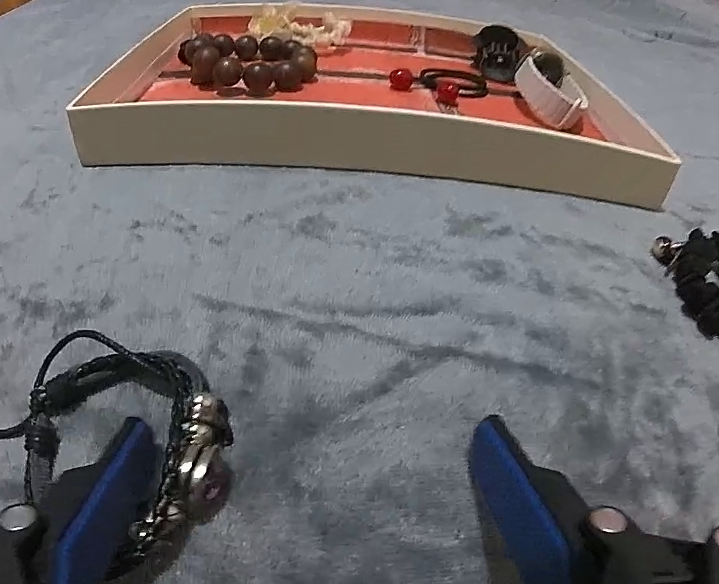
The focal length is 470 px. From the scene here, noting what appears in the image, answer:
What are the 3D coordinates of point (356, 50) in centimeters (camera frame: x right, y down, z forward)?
(0.1, -20.5, 36.6)

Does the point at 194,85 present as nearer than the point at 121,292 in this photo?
No

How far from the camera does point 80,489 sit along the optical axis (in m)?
0.073

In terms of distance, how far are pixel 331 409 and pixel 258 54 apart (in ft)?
0.955

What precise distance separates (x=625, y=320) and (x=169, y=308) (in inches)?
6.94

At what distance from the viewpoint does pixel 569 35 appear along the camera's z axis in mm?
556

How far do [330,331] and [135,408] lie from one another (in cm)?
6.6

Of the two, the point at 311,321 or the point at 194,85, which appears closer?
the point at 311,321

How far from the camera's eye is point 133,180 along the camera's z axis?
0.205 m

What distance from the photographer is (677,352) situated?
0.548 feet

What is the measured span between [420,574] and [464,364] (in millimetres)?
68

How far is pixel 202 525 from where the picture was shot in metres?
0.107

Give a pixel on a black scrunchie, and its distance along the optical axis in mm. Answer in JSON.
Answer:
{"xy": [711, 287], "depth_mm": 178}

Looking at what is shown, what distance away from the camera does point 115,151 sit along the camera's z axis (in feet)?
0.678

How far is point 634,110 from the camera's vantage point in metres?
0.373

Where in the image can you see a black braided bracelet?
[171,447]

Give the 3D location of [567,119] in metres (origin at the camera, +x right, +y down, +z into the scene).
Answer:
(0.141, -0.114, 0.282)

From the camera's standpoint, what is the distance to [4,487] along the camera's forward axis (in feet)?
0.334

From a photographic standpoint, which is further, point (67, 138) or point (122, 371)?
point (67, 138)
